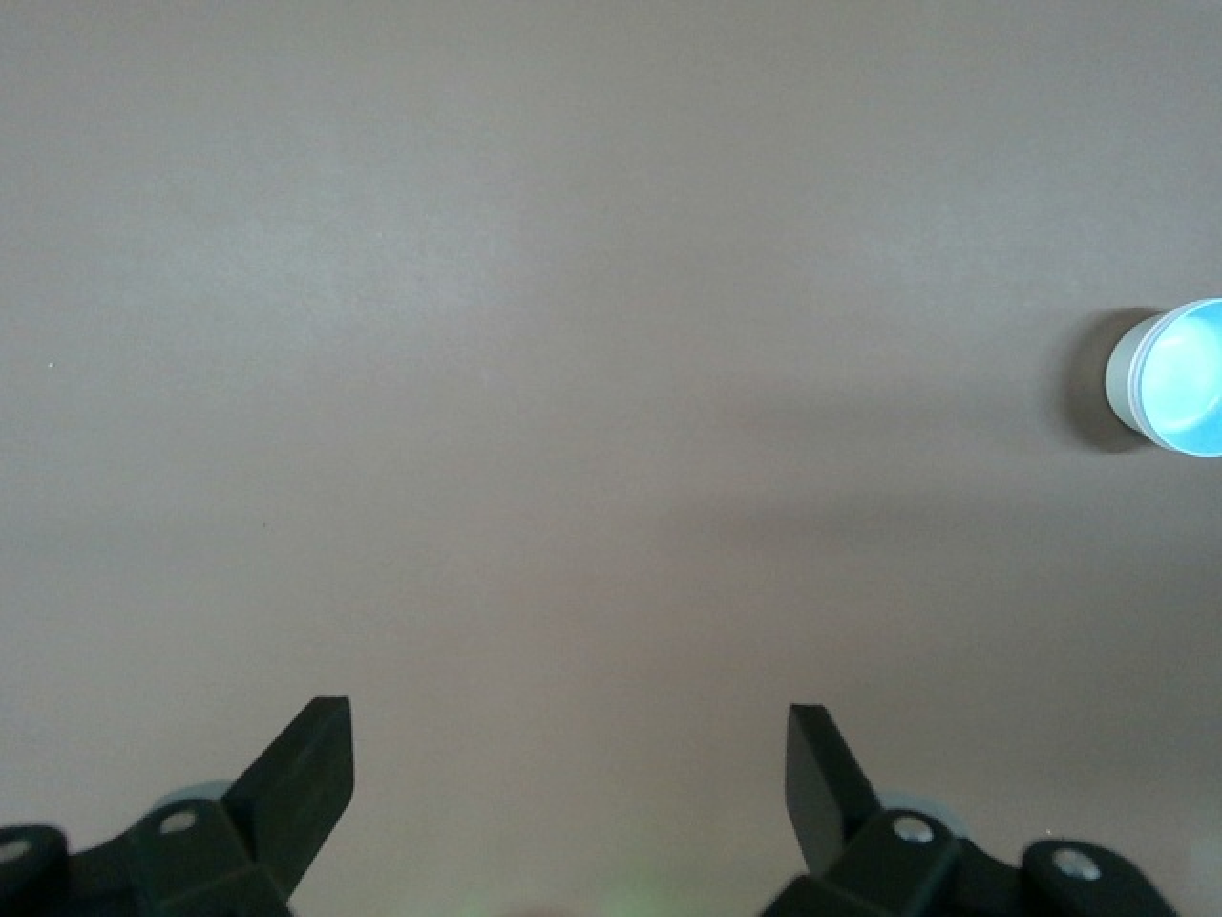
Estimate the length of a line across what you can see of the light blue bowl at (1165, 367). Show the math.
Actual size: about 10.1 cm
Opposite edges: (1163, 314), (1163, 447)
Apparent size = 447 - 314 = 133 px
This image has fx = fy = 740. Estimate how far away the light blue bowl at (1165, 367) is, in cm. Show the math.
Distance from the camera = focal length * actual size / apparent size = 740 * 10.1 / 133 = 56.2 cm
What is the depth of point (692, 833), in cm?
66.6
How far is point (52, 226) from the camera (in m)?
0.566
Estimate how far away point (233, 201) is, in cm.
56.7
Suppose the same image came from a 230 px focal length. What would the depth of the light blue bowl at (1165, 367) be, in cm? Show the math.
Distance from the camera = focal length * actual size / apparent size = 230 * 10.1 / 133 = 17.5 cm
